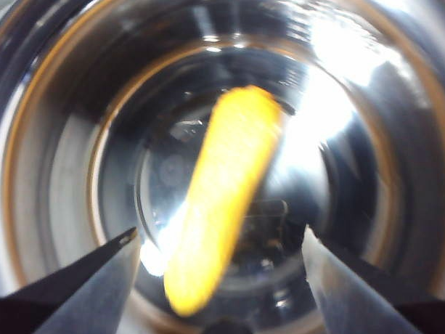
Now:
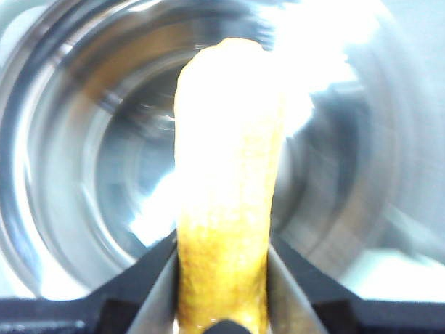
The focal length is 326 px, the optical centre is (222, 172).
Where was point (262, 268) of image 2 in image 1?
moved
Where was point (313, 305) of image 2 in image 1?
on the gripper
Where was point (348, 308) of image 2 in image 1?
on the gripper
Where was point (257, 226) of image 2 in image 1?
moved
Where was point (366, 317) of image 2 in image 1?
on the gripper
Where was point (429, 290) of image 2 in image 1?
out of view
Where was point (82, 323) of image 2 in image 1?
on the gripper
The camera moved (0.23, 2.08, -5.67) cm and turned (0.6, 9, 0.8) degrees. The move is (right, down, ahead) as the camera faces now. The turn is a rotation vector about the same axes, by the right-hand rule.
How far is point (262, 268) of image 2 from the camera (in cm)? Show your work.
Same point in image 1: it moved, so can't triangulate
Depth ≈ 10.8 cm
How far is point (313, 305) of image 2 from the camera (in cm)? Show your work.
Same point in image 1: it moves with the camera, so can't triangulate
Depth ≈ 8.0 cm
